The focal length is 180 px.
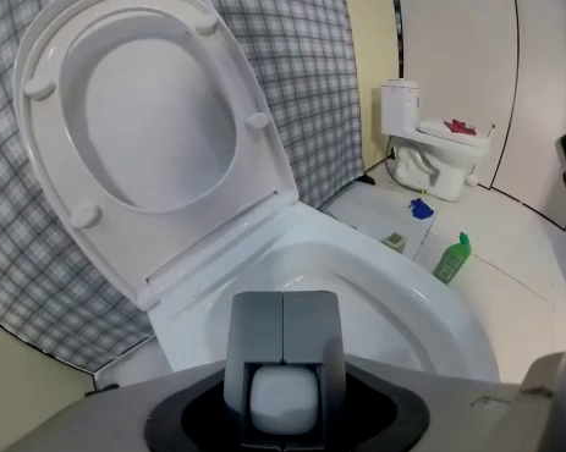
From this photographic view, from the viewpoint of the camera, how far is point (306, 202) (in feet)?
3.009

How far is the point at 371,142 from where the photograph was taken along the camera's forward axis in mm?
1190

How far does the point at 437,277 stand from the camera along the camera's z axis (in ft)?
1.959

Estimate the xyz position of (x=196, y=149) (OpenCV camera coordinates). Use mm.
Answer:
(-147, -135, 296)

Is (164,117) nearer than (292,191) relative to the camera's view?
Yes

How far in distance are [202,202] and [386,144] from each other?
1564mm

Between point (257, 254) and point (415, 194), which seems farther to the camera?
point (415, 194)

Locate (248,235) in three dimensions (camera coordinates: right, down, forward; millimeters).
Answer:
(-60, 16, 323)

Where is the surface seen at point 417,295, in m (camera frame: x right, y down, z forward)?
(0.174, 0.083, 0.196)

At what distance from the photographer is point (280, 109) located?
2.046 feet

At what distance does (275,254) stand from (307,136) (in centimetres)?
63.5

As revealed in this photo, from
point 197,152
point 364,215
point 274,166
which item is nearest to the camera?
point 197,152

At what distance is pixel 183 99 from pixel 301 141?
0.561 m

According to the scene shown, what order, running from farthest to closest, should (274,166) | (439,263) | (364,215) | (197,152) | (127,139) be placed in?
(364,215) > (439,263) > (274,166) > (197,152) > (127,139)

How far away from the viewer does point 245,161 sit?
1.000ft

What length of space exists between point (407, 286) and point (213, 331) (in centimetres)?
28.0

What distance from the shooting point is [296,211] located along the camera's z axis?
14.43 inches

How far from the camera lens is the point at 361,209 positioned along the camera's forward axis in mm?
1022

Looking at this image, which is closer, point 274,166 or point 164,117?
point 164,117

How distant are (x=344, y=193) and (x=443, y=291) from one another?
1.040 metres

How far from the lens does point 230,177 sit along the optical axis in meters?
0.289

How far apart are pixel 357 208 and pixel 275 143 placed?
830 millimetres

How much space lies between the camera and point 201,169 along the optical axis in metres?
0.306
